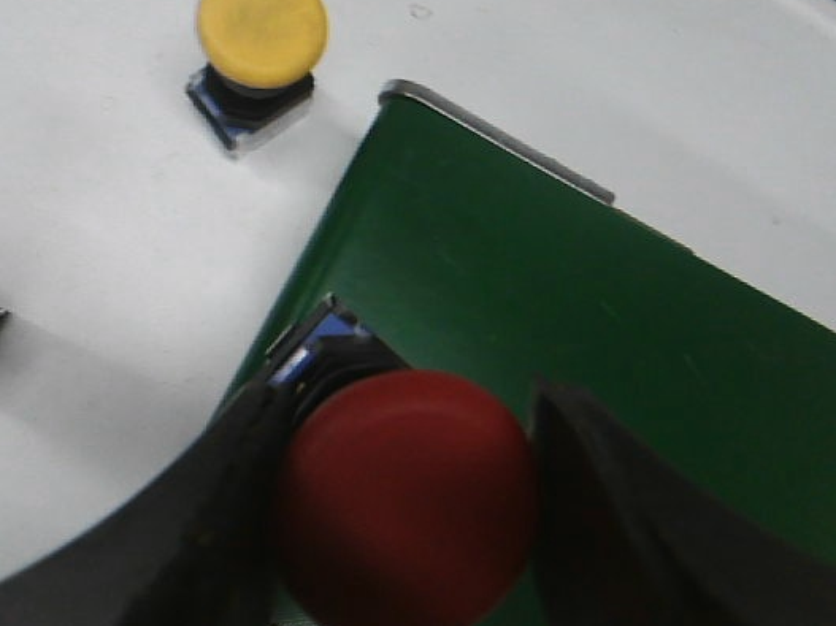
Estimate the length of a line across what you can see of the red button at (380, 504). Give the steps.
Real size: about 3.6 cm
Edges: (278, 487), (532, 531)
Size in pixels = sqrt((532 - 278)^2 + (531 - 487)^2) = 258 px
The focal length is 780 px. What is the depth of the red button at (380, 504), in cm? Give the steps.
Distance = focal length * real size / size in pixels = 780 * 3.6 / 258 = 10.9 cm
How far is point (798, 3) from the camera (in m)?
0.368
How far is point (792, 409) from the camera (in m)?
0.252
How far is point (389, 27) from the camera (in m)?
0.318
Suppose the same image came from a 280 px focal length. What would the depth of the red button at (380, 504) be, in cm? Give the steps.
Distance = focal length * real size / size in pixels = 280 * 3.6 / 258 = 3.9 cm
